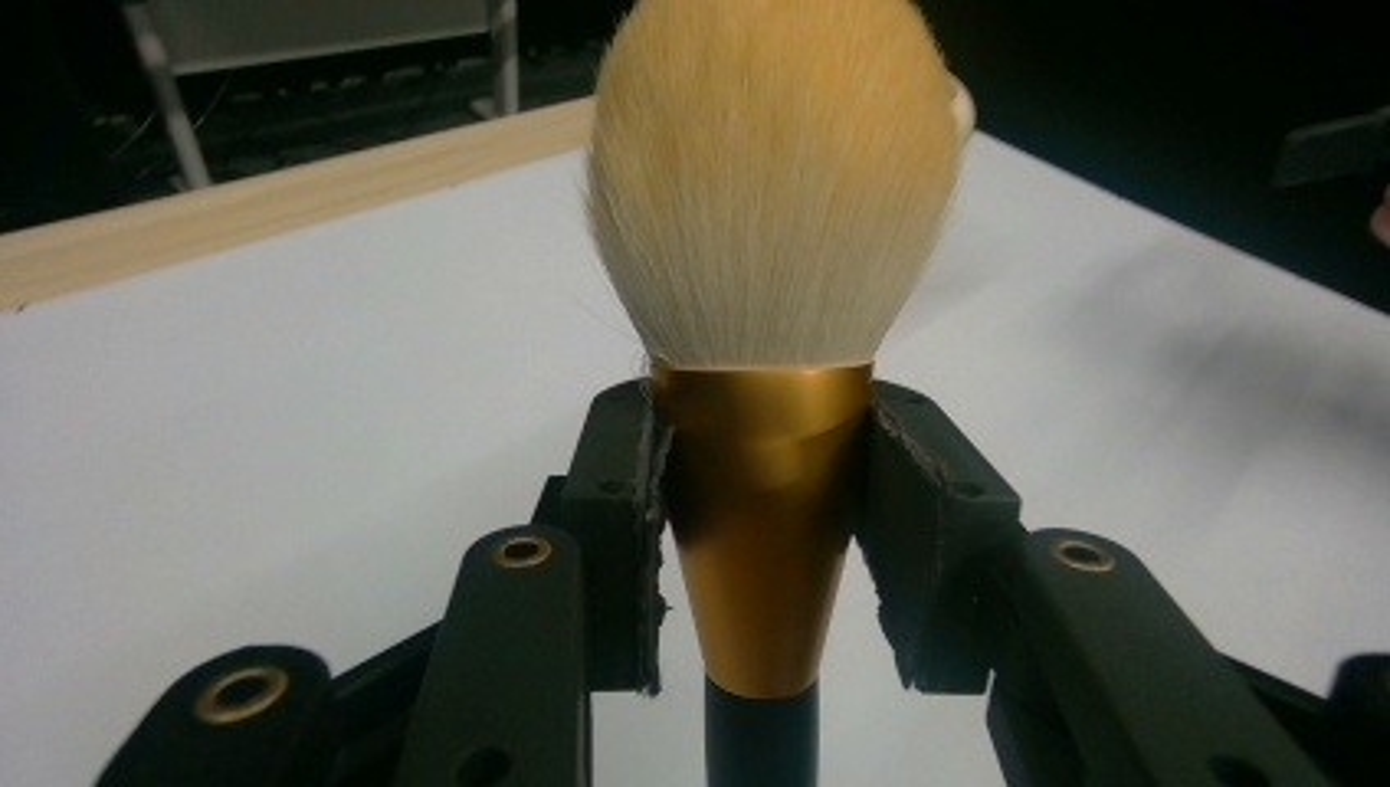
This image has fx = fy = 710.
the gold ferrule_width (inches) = 0.9
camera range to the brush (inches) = 2.9
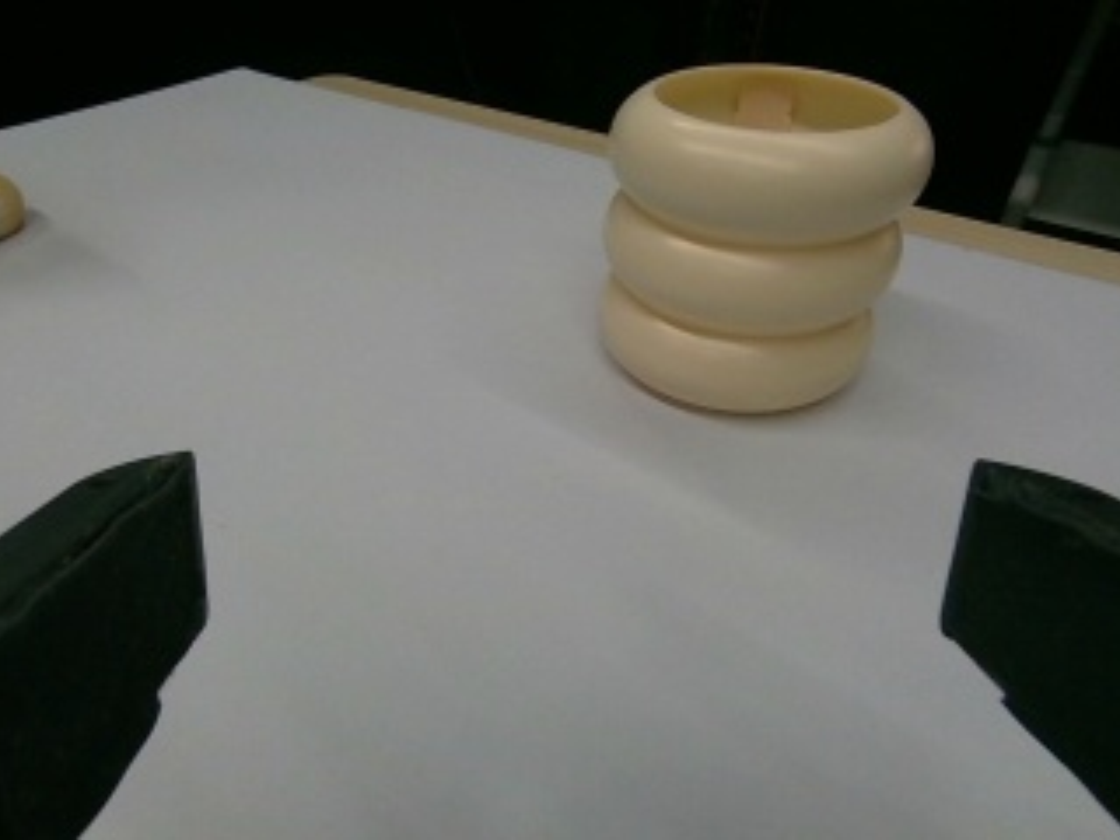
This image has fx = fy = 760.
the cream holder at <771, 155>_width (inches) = 3.7
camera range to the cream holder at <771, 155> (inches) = 8.7
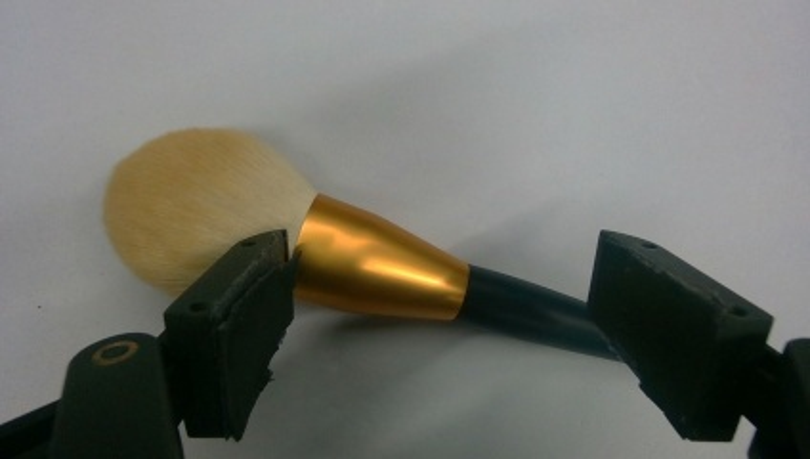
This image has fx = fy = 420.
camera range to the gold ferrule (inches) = 3.9
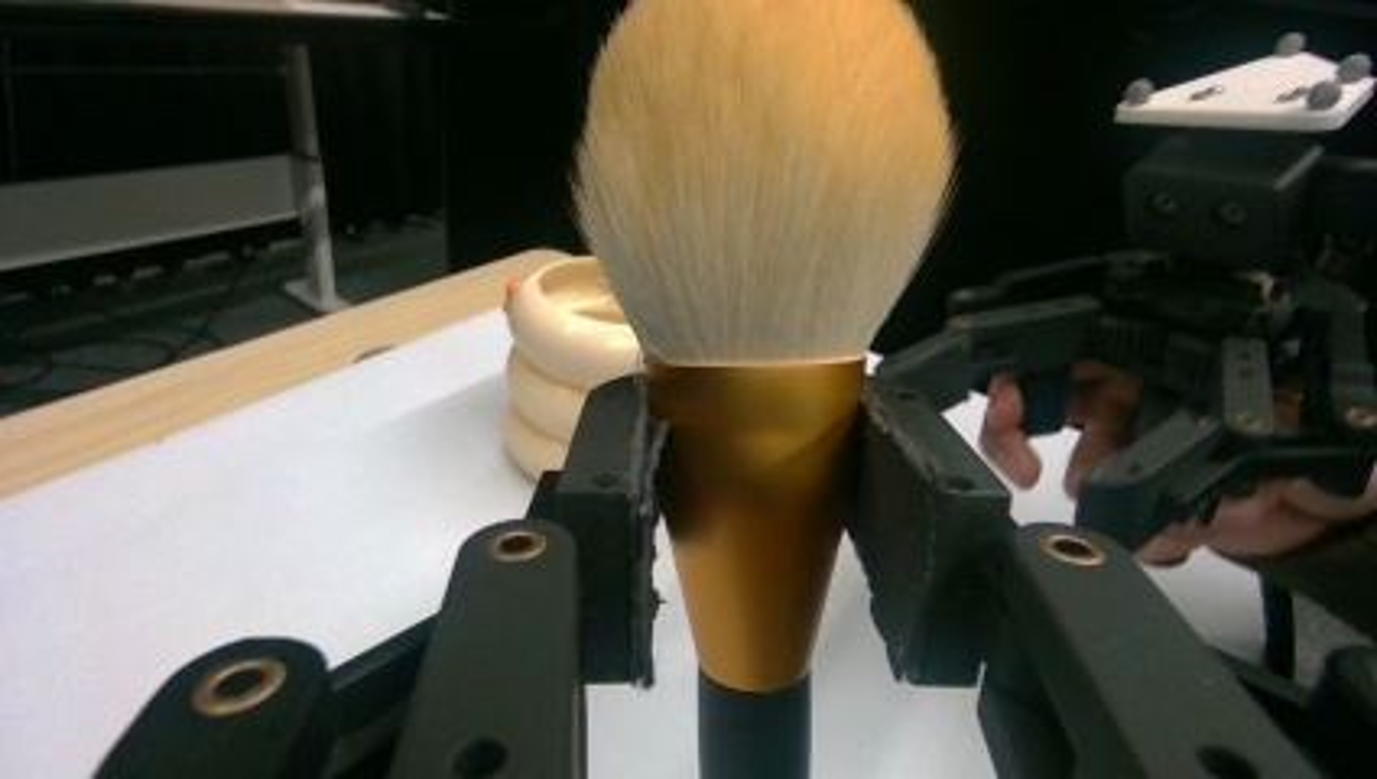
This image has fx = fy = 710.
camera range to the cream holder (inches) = 12.3
